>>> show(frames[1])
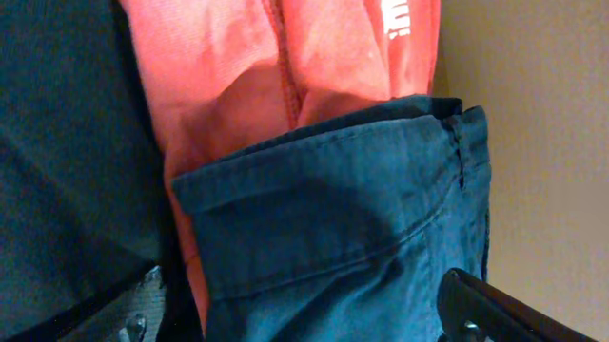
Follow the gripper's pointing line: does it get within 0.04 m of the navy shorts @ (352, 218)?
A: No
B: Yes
B
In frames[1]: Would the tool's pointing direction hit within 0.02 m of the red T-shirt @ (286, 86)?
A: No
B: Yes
A
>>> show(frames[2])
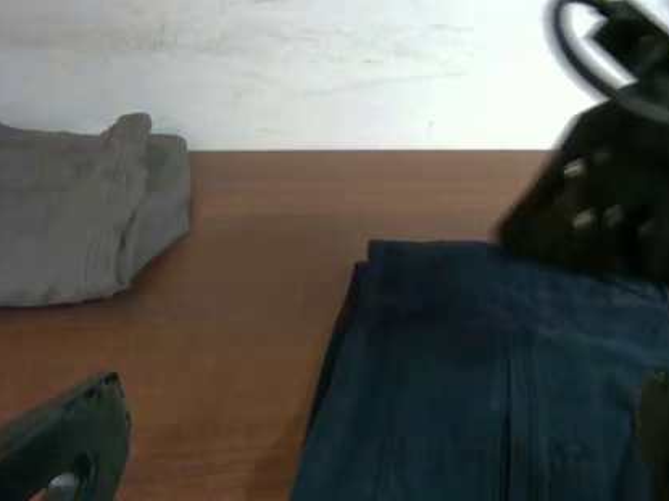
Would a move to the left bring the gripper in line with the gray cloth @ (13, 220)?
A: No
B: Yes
B
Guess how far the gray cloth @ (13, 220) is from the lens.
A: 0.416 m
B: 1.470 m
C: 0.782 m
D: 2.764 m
A
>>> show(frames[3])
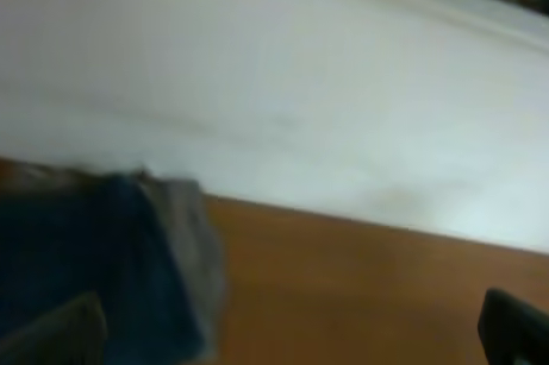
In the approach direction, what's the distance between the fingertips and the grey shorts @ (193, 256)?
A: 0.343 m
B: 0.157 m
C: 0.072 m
A
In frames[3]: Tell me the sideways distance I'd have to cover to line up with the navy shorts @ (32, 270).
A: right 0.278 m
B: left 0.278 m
B
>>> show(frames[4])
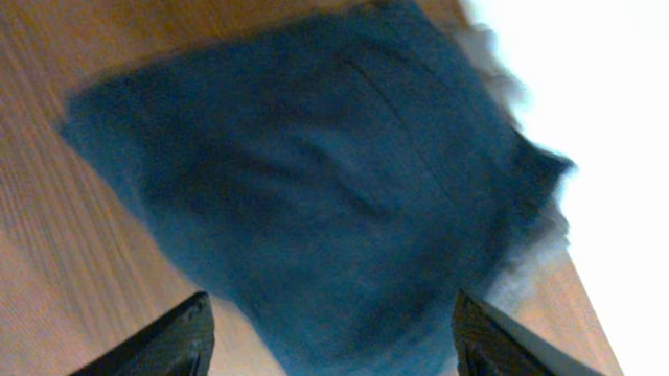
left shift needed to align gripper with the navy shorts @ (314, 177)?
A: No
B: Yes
B
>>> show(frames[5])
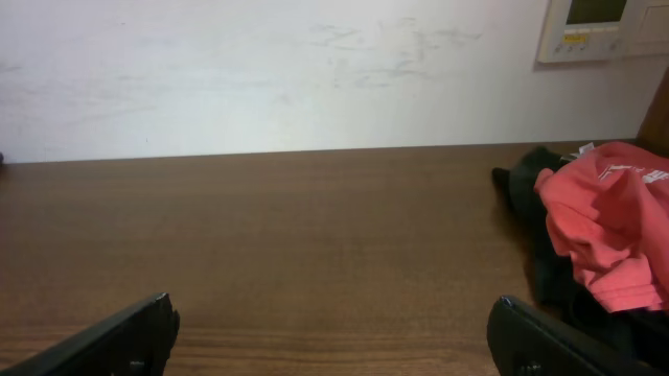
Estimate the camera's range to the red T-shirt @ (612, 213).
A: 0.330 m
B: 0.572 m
A
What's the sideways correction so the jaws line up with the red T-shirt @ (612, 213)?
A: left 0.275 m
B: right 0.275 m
B
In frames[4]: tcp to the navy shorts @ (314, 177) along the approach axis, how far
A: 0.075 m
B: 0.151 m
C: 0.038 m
B
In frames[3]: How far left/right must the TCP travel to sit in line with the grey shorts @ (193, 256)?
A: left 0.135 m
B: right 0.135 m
A
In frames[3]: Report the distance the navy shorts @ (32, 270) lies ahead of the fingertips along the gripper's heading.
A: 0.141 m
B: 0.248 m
B
